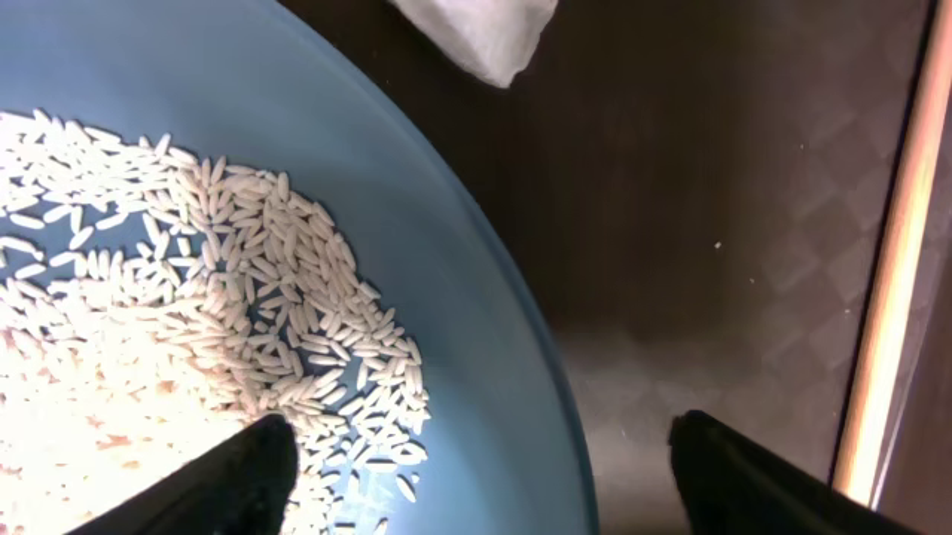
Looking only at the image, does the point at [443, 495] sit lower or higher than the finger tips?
lower
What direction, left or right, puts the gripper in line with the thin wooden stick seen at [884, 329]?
right
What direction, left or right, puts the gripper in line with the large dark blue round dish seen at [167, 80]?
left
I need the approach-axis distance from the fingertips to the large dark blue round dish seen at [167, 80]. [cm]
3.2
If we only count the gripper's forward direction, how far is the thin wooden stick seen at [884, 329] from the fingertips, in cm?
2.8
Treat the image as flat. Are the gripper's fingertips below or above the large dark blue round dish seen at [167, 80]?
below
